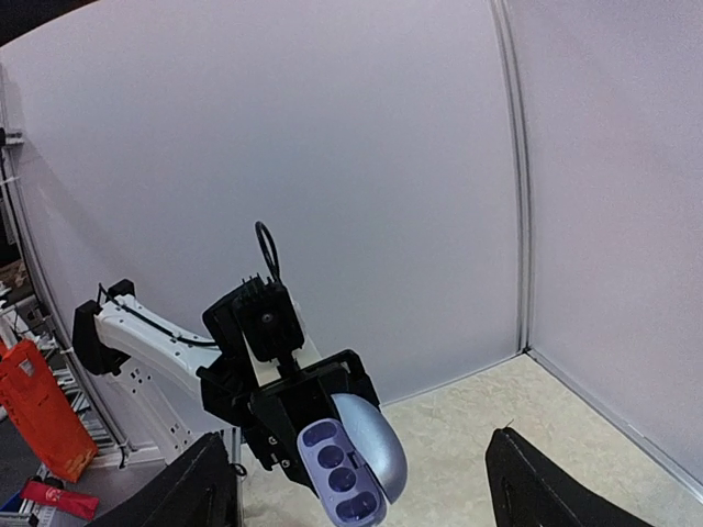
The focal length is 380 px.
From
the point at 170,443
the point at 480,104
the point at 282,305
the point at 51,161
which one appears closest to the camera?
the point at 282,305

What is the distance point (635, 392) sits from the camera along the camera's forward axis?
21.27 inches

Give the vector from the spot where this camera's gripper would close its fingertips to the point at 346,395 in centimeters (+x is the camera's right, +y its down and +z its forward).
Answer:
(-0.4, 1.1, 7.9)

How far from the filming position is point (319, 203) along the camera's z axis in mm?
674

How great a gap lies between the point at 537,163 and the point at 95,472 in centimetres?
121.2

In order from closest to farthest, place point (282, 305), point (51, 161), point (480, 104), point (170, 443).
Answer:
1. point (282, 305)
2. point (170, 443)
3. point (51, 161)
4. point (480, 104)

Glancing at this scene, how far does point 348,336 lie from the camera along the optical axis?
76.6cm

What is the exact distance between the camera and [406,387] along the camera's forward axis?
84.0 cm

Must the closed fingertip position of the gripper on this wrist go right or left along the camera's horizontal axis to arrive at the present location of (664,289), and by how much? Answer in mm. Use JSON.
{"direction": "right", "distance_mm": 498}

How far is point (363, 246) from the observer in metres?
0.720

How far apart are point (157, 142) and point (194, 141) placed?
2.72 inches

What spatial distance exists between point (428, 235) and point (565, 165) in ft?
1.024

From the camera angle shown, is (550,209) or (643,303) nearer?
(643,303)

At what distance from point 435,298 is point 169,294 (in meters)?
0.544

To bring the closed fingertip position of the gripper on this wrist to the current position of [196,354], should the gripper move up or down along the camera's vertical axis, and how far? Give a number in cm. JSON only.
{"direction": "down", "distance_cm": 4.7}

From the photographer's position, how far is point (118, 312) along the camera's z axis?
394 millimetres

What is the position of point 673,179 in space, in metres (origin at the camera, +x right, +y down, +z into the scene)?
(0.469, -0.121, 0.398)

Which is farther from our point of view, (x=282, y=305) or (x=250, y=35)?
(x=250, y=35)

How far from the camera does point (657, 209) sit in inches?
17.43

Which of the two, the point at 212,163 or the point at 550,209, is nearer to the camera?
the point at 212,163

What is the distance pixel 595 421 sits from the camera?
585 mm

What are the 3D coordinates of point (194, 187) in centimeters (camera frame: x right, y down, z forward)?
(-27.8, -13.2, 61.1)

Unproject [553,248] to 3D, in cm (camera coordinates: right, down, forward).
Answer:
(42.8, -2.9, 72.7)

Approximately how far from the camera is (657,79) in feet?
1.212

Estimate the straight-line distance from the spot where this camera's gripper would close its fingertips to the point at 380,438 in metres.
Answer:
0.061

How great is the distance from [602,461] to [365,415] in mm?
617

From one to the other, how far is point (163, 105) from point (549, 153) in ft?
2.403
